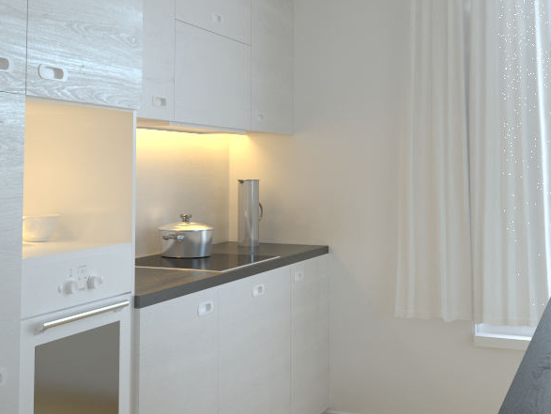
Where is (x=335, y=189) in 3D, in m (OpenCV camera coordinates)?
(0.32, -0.10, 4.54)

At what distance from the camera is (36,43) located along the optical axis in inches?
84.6

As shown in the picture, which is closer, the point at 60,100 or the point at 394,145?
the point at 60,100

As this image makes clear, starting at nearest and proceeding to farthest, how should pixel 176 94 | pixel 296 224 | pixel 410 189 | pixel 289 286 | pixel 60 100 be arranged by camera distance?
pixel 60 100, pixel 176 94, pixel 289 286, pixel 410 189, pixel 296 224

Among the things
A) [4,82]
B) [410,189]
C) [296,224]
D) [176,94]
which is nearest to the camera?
[4,82]

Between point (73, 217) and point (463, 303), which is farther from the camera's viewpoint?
point (463, 303)

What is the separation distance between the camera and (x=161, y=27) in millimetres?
3193

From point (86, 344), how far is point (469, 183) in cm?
239

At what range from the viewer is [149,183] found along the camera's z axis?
391 centimetres

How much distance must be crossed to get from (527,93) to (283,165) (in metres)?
1.34

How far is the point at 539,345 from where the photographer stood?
2024mm

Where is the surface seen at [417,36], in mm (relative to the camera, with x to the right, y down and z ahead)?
(735, -885, 4289)

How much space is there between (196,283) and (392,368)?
1.74 meters

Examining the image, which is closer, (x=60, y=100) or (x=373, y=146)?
(x=60, y=100)

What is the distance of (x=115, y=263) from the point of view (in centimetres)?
260

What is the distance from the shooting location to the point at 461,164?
4.21m

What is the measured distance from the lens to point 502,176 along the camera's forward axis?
413cm

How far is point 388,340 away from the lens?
4.47m

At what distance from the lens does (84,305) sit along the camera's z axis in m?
2.44

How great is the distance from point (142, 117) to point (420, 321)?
6.64 feet

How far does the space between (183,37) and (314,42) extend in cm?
134

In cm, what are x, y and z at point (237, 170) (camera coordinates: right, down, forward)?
(-21, -21, 474)

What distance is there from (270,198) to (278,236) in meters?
0.21
